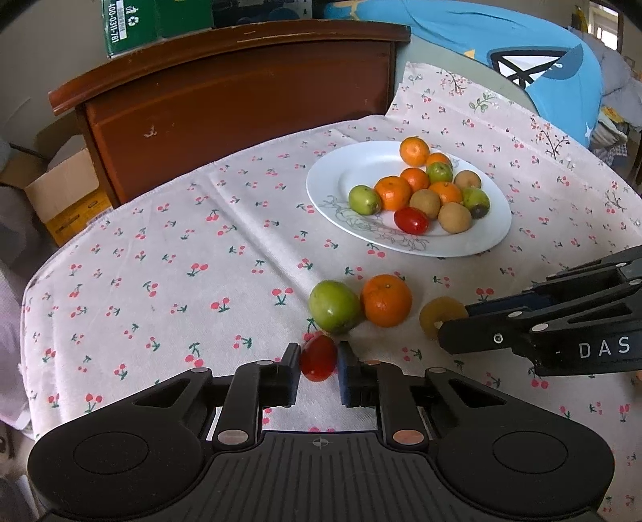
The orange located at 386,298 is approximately 31 millimetres in width.
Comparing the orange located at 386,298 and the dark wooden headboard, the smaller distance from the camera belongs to the orange.
